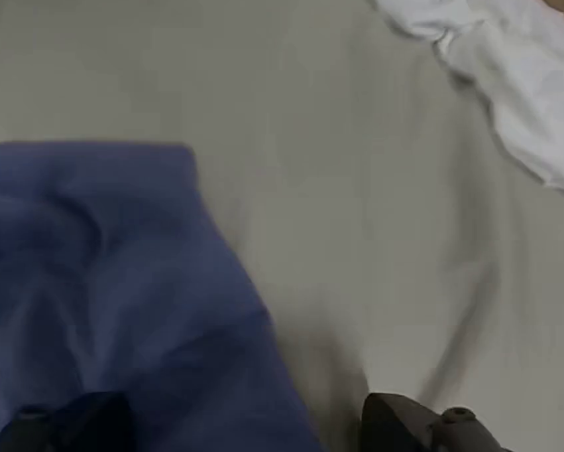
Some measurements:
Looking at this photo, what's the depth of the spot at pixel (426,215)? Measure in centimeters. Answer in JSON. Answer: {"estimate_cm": 14.3}
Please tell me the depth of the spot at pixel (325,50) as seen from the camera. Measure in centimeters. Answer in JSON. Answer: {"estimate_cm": 19.3}
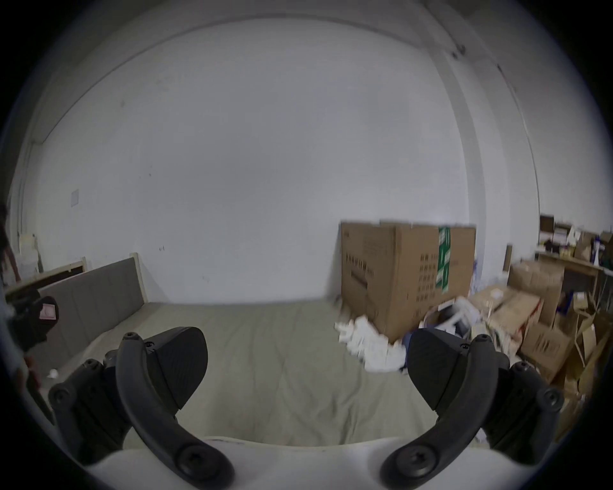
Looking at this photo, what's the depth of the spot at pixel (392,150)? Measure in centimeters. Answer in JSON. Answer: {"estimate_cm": 114.2}
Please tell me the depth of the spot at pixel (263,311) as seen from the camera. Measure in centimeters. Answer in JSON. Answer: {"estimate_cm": 100.5}
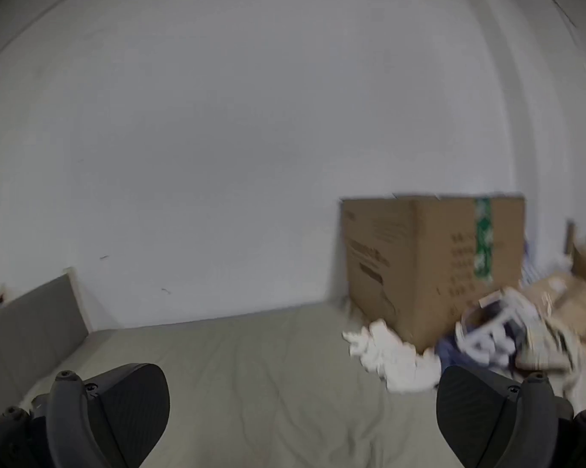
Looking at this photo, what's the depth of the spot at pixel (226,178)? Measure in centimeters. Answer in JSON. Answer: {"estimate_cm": 107.9}
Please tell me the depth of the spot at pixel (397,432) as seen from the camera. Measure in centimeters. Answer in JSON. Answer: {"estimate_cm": 37.0}
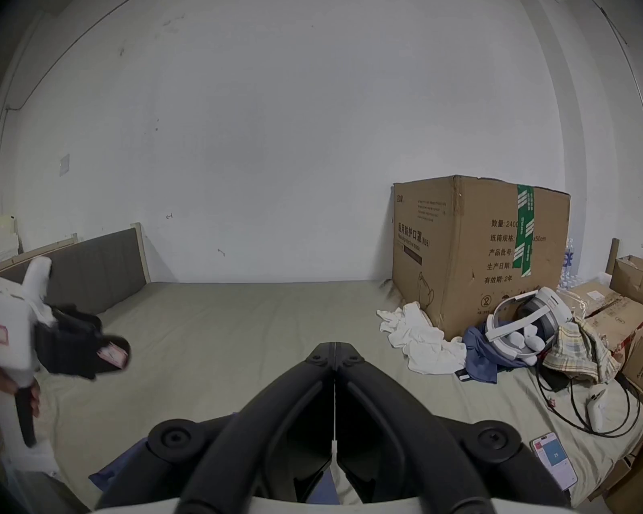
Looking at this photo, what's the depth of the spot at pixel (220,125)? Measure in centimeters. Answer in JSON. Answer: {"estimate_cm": 101.3}
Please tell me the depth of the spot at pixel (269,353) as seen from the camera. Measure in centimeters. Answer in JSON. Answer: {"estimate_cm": 61.8}
